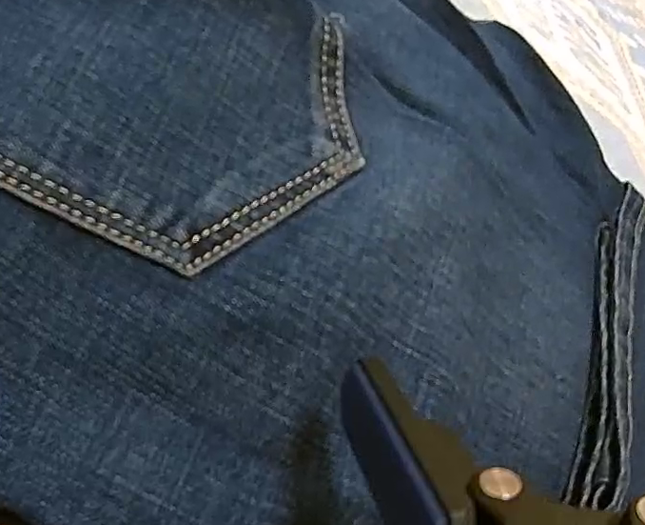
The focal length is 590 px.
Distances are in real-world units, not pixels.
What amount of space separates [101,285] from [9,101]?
0.070m

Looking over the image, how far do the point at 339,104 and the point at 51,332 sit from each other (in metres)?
0.156

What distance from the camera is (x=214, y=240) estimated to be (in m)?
0.196

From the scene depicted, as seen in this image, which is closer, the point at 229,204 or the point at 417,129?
the point at 229,204

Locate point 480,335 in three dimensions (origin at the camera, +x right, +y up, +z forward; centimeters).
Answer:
(7.2, -3.3, 25.2)

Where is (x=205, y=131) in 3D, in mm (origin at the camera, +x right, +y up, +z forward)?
(-42, 48, 206)

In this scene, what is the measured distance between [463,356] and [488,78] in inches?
6.95

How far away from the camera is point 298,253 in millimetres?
211

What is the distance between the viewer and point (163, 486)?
0.164 metres

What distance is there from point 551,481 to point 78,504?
21.8cm

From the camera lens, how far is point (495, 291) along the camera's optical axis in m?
0.268

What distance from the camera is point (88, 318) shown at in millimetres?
166

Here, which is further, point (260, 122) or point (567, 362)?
point (567, 362)

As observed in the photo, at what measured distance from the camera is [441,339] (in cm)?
23.5

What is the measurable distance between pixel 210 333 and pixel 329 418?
0.052 metres

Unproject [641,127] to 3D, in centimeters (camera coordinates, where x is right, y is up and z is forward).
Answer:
(31.8, 11.8, 49.2)

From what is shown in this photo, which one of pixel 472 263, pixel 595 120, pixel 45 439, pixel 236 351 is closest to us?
pixel 45 439

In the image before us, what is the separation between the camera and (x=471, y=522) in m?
0.079

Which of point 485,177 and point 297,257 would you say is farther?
point 485,177

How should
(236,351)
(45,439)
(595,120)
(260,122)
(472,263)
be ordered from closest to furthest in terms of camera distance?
(45,439), (236,351), (260,122), (472,263), (595,120)

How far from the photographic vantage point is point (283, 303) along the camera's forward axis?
202 millimetres

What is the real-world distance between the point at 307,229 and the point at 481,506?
0.147 metres

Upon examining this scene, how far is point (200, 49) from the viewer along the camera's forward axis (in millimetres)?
214
